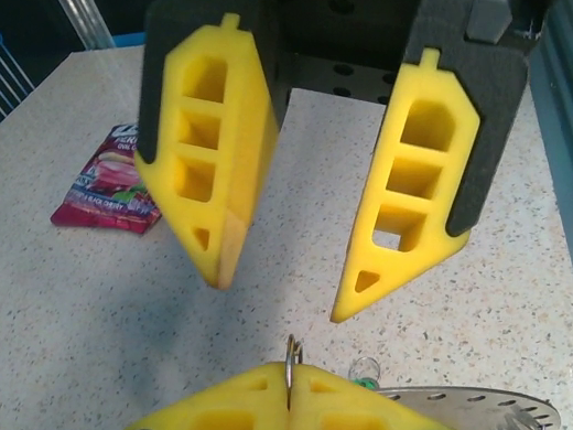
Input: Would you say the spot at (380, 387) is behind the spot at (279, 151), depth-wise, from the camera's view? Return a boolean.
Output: false
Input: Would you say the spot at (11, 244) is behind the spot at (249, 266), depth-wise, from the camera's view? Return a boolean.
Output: true
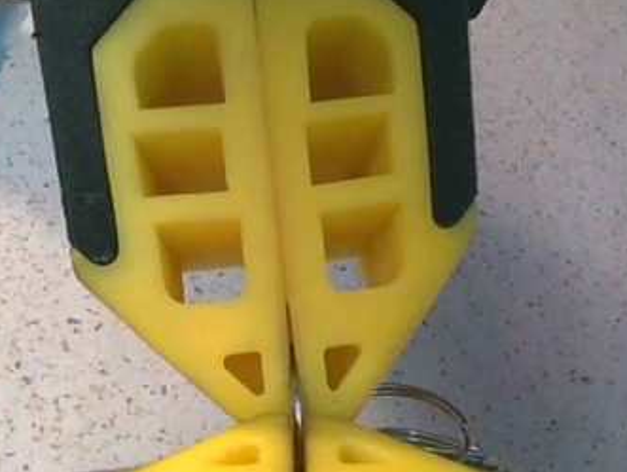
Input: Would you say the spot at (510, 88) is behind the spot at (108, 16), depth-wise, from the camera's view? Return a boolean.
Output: true
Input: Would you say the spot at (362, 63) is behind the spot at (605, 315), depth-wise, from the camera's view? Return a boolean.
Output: false
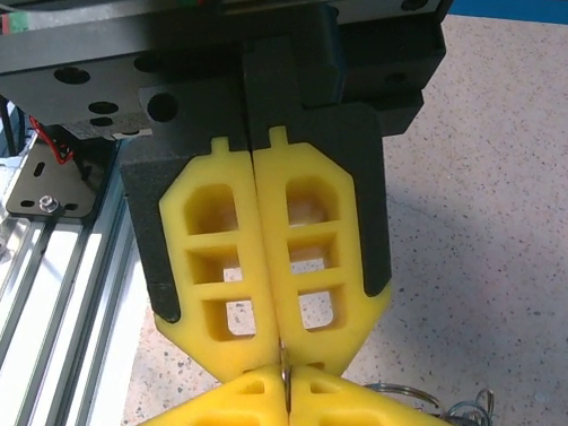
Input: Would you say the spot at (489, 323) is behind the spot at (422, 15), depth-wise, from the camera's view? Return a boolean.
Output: true
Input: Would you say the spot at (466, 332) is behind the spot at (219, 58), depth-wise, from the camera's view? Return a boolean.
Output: true
